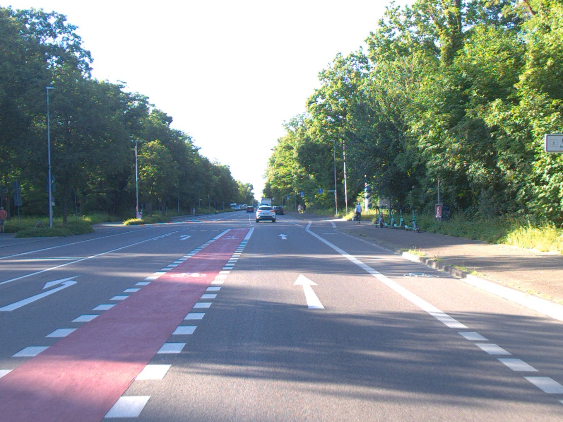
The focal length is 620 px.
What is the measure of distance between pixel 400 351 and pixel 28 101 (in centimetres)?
4364

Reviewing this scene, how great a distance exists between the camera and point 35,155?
3805cm

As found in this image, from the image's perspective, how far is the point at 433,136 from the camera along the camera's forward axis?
28.0m

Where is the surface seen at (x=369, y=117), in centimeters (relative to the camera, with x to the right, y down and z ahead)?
(627, -630, 4427)

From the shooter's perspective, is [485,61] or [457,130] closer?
[457,130]

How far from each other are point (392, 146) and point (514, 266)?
2478cm

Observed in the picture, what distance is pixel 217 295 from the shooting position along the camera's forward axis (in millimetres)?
10780

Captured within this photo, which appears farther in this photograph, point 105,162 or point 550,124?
point 105,162

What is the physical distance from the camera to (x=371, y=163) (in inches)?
1605

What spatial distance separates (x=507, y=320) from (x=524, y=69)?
74.0ft

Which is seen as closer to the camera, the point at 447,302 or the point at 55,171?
the point at 447,302

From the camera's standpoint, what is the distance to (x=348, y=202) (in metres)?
78.7

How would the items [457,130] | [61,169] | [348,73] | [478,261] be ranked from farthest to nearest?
1. [348,73]
2. [61,169]
3. [457,130]
4. [478,261]

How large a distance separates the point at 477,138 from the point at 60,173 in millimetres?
26852

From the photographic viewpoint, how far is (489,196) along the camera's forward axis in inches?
980

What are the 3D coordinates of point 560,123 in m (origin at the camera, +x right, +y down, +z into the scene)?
(9.05, -2.69, 20.18)

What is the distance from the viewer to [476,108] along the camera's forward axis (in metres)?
24.2

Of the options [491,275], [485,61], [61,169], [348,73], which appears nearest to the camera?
[491,275]

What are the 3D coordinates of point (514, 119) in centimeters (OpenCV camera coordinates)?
(833, -311, 2224)

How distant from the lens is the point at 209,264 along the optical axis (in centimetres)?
1660

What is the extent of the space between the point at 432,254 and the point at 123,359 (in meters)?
13.6

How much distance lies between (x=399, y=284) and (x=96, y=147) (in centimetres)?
3049

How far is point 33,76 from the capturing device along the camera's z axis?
4332 cm
